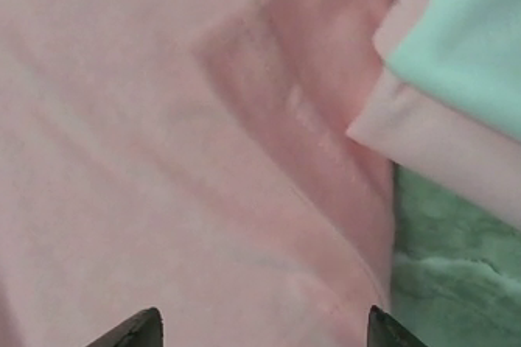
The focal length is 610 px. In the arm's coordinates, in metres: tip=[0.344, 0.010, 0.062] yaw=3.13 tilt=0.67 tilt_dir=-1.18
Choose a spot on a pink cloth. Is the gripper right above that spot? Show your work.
Pink cloth: at (69, 100)
Going straight down, the gripper lands at: (316, 265)
Gap right in the image ~ -0.087 m
Gap up in the image ~ 0.052 m
Image right, in the arm's axes = (cos(yaw), sin(yaw)) = (cos(3.13), sin(3.13)) = (-1.000, 0.012)
Image up, in the arm's axes = (-sin(yaw), cos(yaw)) = (-0.012, -1.000)
Move = gap right * image right + gap up * image up = -0.087 * (-1.000, 0.012) + 0.052 * (-0.012, -1.000) = (0.086, -0.053) m
Goal = tip + move = (0.344, 0.010) + (0.086, -0.053) = (0.430, -0.043) m
Distance to move = sqrt(0.086**2 + (-0.053)**2) = 0.101 m
Lined up (within 0.02 m)? 0.101 >= 0.02, so no
